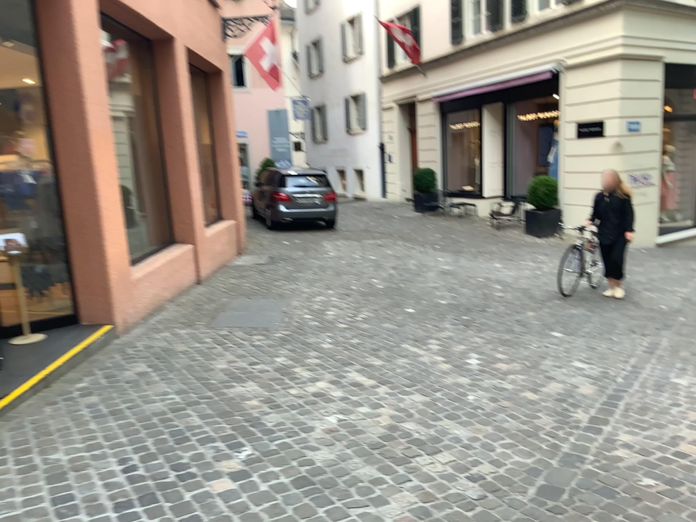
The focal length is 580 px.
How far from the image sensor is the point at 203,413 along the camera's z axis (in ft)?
10.9

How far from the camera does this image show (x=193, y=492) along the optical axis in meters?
2.47

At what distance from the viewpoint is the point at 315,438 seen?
3.04m

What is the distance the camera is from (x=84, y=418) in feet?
10.5

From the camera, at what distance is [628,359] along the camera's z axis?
15.1 feet

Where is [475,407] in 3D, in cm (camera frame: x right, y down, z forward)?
(82, 90, 354)

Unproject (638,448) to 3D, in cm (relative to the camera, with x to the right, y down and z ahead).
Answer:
(155, 98, 300)

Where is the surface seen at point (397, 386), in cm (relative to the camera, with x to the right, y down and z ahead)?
(37, 84, 388)

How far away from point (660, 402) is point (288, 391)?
2373 mm

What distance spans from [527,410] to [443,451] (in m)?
0.85

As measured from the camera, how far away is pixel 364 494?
8.15ft

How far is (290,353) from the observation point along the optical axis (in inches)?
179

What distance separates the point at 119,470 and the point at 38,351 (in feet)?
6.44

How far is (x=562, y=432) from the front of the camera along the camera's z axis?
3.21 metres

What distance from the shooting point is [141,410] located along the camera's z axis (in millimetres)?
3354
